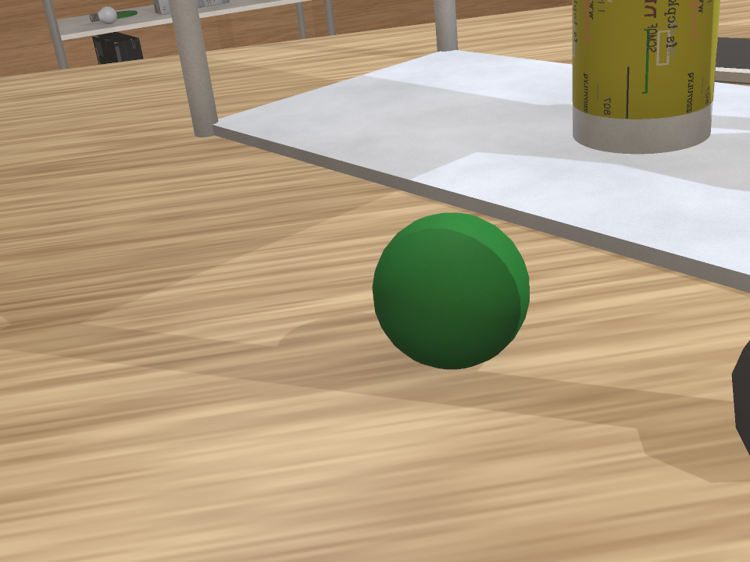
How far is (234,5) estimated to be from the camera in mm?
2035

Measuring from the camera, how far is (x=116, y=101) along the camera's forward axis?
0.574 m

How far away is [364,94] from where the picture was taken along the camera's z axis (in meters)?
0.505

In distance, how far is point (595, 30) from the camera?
35.9 centimetres

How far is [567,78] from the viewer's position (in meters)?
0.491

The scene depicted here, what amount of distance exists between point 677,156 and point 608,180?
0.126ft

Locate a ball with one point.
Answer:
(451, 290)

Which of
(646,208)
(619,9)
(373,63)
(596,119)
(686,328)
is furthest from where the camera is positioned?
(373,63)

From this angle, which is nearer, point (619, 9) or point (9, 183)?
point (619, 9)

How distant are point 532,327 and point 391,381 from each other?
0.158 ft

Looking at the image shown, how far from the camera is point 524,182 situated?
1.162ft

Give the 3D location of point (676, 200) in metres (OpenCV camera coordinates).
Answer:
(0.110, -0.029, 0.322)

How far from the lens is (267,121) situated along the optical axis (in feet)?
1.553

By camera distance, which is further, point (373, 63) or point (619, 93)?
point (373, 63)

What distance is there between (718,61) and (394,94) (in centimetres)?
17.7

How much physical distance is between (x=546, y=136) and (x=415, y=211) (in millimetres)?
88

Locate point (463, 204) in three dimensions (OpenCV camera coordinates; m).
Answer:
(0.035, -0.030, 0.350)

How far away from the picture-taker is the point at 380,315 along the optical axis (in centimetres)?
23.6
